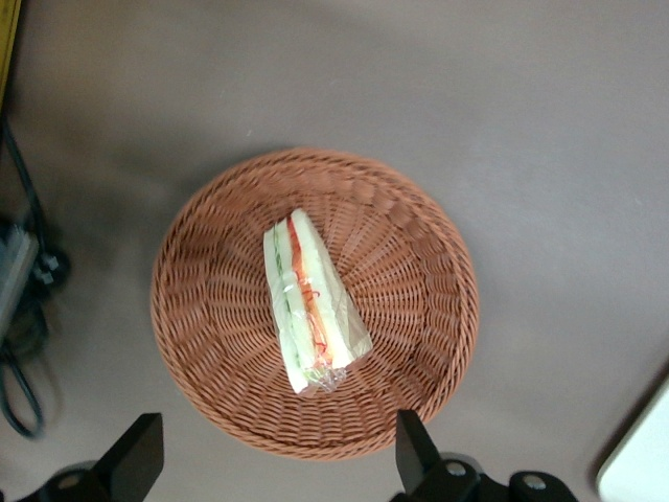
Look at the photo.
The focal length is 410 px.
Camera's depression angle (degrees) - 78°
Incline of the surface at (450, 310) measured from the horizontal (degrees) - 62°
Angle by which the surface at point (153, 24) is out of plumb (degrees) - 90°
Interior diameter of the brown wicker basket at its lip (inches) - 10.7in
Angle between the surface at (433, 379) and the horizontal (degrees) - 66°
